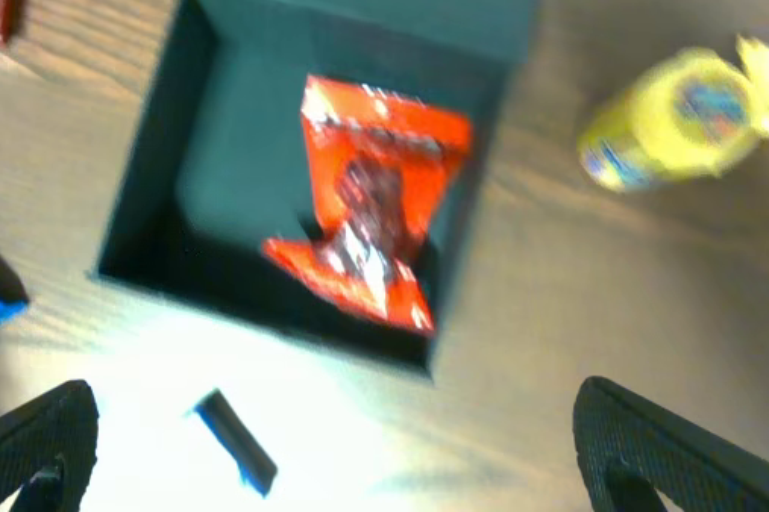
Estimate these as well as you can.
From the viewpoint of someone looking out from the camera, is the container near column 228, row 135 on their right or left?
Left.
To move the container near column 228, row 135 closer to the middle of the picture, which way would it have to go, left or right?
Right.
